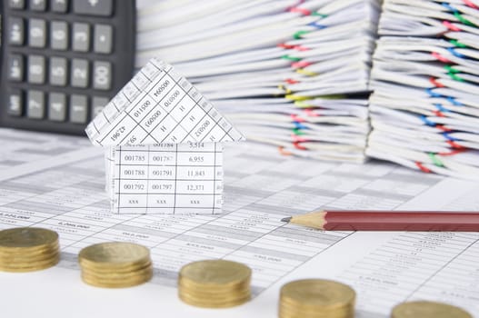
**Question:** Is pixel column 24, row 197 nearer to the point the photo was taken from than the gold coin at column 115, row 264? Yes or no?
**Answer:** No.

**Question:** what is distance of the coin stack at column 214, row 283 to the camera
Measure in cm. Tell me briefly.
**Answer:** It's roughly 36 cm from the lens.

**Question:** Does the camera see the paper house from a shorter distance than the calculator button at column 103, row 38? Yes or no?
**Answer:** Yes.

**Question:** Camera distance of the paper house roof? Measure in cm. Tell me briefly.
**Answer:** Depth: 44 cm.

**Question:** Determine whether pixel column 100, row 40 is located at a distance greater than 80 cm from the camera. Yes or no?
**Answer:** No.

